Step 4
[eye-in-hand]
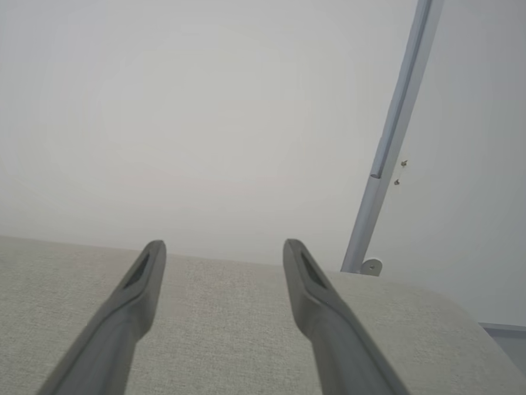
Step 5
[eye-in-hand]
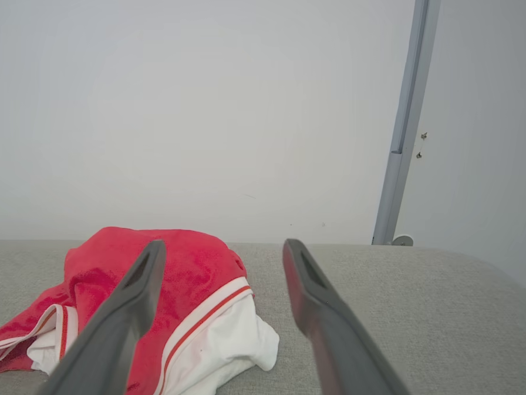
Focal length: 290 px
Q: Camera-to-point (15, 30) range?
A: 17.5 in
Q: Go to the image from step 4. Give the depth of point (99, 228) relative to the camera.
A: 21.6 in
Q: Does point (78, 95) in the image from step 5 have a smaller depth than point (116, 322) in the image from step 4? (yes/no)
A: no
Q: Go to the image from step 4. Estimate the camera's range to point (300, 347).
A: 11.9 in
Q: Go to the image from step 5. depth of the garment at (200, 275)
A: 10.4 in
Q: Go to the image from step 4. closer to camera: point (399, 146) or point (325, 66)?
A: point (325, 66)
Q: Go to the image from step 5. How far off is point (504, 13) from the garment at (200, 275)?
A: 26.6 in
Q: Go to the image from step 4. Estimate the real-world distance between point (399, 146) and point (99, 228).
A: 24.1 in
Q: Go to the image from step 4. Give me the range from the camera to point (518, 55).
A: 21.6 in
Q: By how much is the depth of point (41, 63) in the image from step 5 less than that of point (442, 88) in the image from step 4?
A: 3.7 in
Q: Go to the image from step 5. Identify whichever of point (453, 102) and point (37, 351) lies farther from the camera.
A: point (453, 102)
